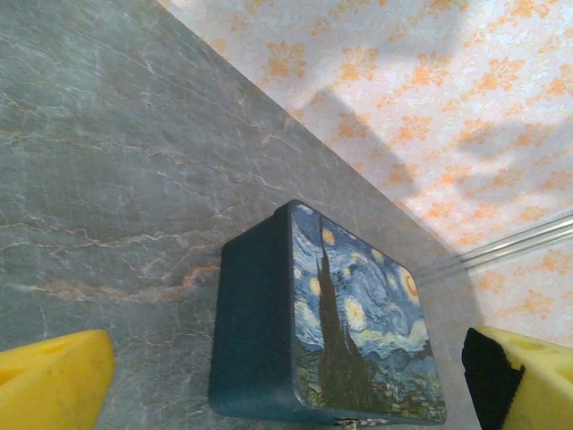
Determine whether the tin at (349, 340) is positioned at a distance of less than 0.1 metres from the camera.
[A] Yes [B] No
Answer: B
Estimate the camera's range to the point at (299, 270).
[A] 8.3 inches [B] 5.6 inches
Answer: A
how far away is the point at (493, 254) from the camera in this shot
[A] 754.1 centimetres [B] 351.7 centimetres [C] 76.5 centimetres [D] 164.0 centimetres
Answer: C
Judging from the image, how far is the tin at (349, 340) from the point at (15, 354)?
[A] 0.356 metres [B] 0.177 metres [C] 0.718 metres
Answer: B
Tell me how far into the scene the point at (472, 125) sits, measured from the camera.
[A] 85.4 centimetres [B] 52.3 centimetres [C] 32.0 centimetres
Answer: B
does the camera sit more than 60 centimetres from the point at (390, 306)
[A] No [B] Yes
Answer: A
